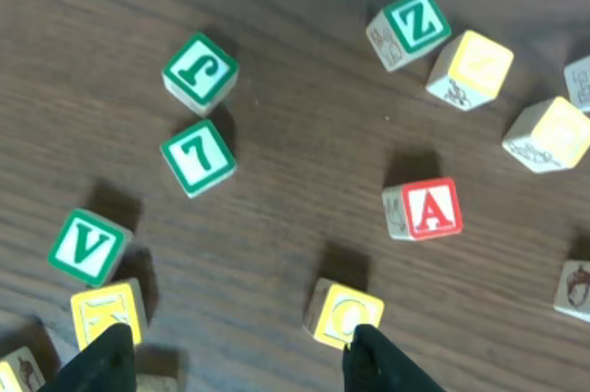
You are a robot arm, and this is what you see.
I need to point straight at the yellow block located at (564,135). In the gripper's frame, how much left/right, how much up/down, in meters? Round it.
0.18 meters right, then 0.03 meters down

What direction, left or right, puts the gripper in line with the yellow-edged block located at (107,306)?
left

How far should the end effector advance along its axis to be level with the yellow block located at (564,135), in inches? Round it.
about 7 inches

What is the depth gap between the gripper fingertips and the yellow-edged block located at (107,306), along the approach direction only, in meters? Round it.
about 0.12 meters

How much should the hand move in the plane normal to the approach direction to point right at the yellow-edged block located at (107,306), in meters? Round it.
0.06 meters left, then 0.09 meters down

